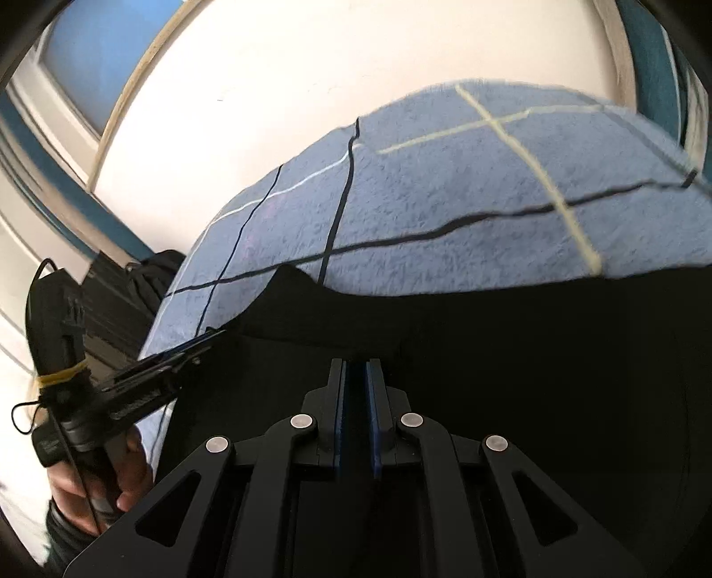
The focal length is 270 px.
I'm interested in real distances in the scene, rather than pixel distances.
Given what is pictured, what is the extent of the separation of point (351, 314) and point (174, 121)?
0.76 m

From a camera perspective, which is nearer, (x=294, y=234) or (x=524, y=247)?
(x=524, y=247)

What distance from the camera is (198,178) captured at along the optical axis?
66.4cm

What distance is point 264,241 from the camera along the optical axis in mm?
276

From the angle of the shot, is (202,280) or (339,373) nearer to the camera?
(339,373)

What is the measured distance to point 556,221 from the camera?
0.12 metres

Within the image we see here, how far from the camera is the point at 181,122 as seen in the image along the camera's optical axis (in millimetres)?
500

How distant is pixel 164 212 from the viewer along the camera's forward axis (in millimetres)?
805

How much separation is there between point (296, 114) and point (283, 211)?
1.145 feet

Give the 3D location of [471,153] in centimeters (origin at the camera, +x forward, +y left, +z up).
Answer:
(19.1, -9.8, 12.1)

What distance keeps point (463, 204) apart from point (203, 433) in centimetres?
23.7

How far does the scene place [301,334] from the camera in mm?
159

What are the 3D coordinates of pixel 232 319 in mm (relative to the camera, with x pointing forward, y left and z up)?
(207, 98, -16)

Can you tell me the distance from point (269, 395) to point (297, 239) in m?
0.14

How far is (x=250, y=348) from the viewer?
0.17 meters

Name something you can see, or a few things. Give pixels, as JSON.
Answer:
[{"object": "thin black cable", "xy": [67, 449]}]

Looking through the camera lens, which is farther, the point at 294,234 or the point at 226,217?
the point at 226,217

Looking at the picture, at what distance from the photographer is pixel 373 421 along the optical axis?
0.262 feet
